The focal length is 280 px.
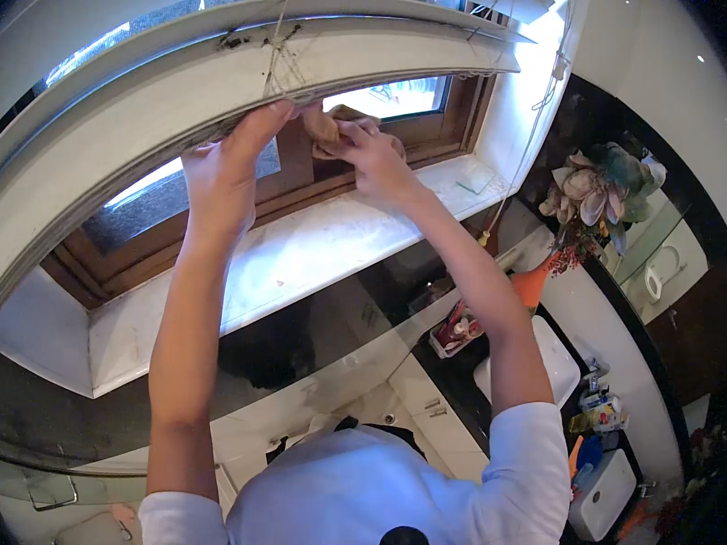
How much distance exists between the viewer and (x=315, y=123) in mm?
263

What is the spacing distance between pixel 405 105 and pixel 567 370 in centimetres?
117.1

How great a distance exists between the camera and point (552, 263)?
600 millimetres

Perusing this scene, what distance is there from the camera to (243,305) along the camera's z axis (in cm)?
28.5

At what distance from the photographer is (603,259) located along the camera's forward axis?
1414mm

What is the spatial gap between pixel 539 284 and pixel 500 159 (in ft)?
2.216

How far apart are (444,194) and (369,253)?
0.585 ft

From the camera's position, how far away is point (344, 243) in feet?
1.132

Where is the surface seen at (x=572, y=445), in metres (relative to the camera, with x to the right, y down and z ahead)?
(1.006, 0.815, 0.839)

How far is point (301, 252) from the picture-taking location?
1.093ft

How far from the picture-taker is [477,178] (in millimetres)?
451

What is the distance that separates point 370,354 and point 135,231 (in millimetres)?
1632

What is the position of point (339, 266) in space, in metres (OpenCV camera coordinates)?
(-0.028, -0.007, 0.326)

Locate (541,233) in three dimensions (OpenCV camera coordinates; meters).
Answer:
(0.755, -0.158, 0.997)

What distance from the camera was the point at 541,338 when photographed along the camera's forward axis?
966mm

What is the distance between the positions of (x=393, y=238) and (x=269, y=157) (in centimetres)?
18.4

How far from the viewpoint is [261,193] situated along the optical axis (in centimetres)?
32.8

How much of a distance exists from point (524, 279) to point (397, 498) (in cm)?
96.8
